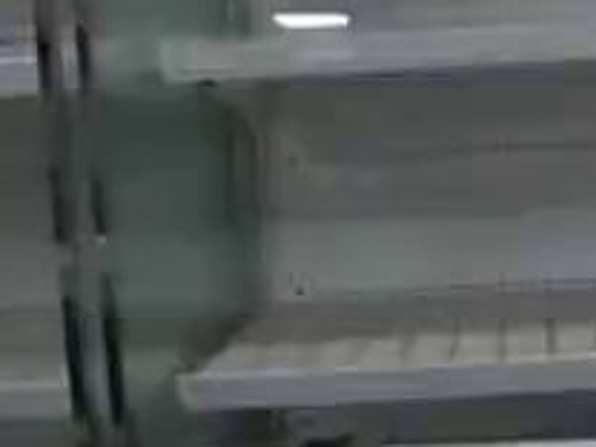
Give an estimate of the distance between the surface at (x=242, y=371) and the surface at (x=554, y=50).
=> Roughly 50.3 cm.
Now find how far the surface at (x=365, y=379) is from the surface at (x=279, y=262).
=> Just about 40.5 cm.
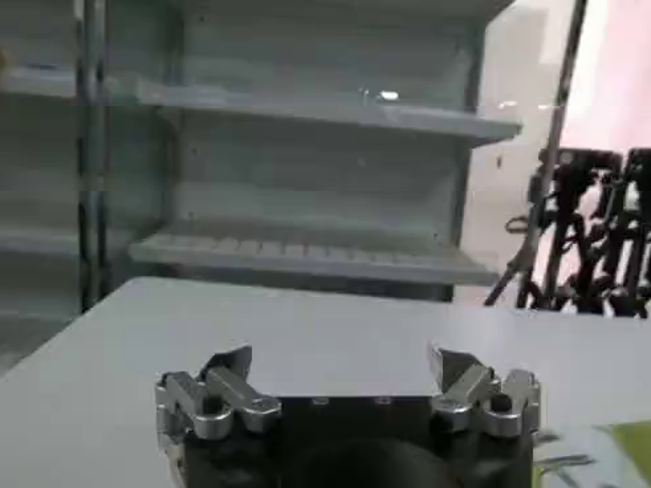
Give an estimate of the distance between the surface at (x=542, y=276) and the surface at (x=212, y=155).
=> Roughly 104.8 cm.
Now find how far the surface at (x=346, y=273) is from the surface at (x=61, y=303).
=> Just about 93.3 cm.
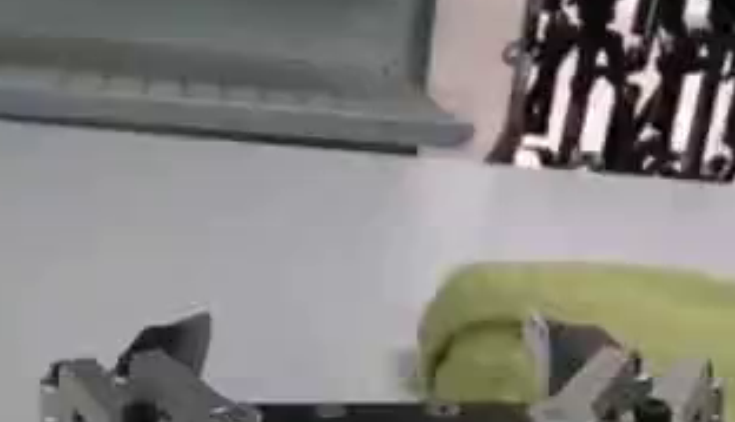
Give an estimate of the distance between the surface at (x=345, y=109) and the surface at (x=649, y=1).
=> Roughly 47.8 cm.
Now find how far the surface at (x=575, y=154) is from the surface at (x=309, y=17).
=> Just about 53.0 cm.
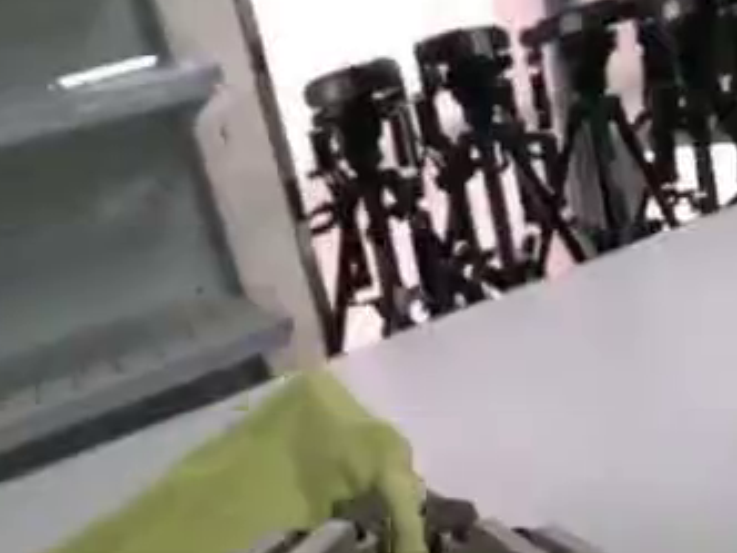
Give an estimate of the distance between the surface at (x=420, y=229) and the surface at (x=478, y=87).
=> Roughly 35.3 cm.
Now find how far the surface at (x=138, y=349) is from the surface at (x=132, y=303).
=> Just about 24.7 cm.
